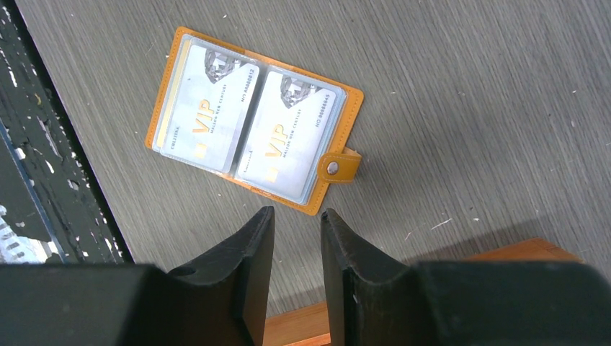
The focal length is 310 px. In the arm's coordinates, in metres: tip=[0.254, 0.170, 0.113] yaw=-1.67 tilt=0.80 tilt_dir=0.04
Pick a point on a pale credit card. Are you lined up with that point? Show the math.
Pale credit card: at (295, 101)
Going straight down, the gripper lands at: (315, 190)
Error right in the image ≈ -0.014 m
Error up in the image ≈ 0.067 m
Image right, in the arm's axes = (cos(yaw), sin(yaw)) = (cos(-1.67), sin(-1.67)) = (-0.099, -0.995)
Image up, in the arm's axes = (-sin(yaw), cos(yaw)) = (0.995, -0.099)
Move = error right × image right + error up × image up = -0.014 × (-0.099, -0.995) + 0.067 × (0.995, -0.099) = (0.068, 0.007) m
Goal = tip + move = (0.254, 0.170) + (0.068, 0.007) = (0.322, 0.177) m
Length of the move = √(0.068² + 0.007²) = 0.068 m
Lined up (within 0.02 m)? 0.068 ≥ 0.02, so no
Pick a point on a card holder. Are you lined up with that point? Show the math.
Card holder: at (253, 118)
Going straight down, the gripper lands at: (315, 190)
Error right in the image ≈ -0.047 m
Error up in the image ≈ 0.055 m
Image right, in the arm's axes = (cos(yaw), sin(yaw)) = (cos(-1.67), sin(-1.67)) = (-0.099, -0.995)
Image up, in the arm's axes = (-sin(yaw), cos(yaw)) = (0.995, -0.099)
Move = error right × image right + error up × image up = -0.047 × (-0.099, -0.995) + 0.055 × (0.995, -0.099) = (0.059, 0.041) m
Goal = tip + move = (0.254, 0.170) + (0.059, 0.041) = (0.313, 0.211) m
Length of the move = √(0.059² + 0.041²) = 0.072 m
Lined up (within 0.02 m)? 0.072 ≥ 0.02, so no
